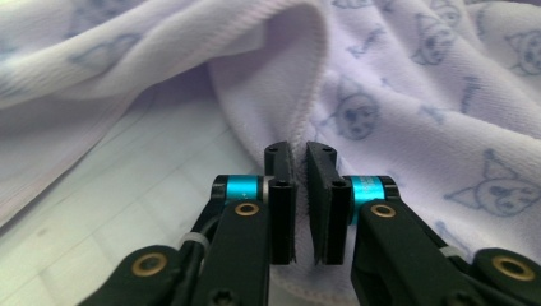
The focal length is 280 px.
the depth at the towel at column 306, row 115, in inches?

4.0

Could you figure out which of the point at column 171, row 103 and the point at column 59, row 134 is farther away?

point at column 171, row 103

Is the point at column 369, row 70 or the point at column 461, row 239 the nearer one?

point at column 461, row 239

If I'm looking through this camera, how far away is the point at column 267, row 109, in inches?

4.2

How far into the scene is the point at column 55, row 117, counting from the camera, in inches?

4.3

